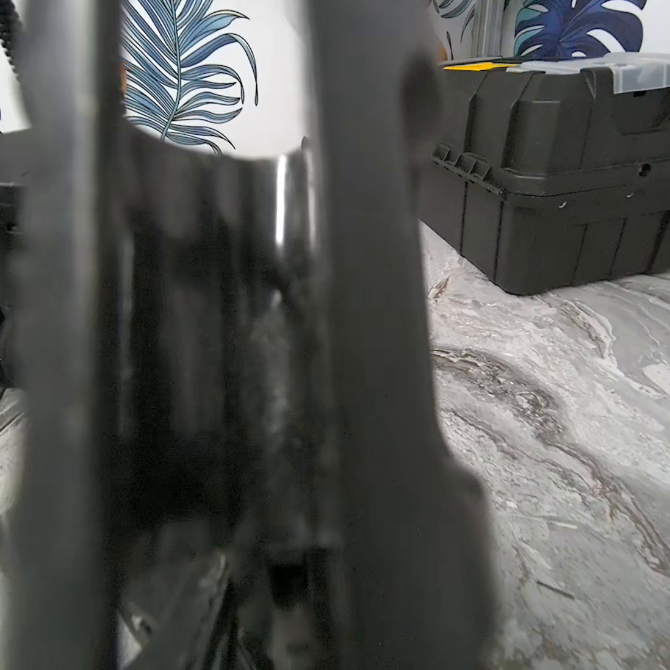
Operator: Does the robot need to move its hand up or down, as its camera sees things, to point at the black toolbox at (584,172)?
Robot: up
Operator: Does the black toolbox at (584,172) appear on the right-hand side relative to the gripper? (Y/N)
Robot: Y
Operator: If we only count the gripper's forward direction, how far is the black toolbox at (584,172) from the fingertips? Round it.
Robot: about 11 inches
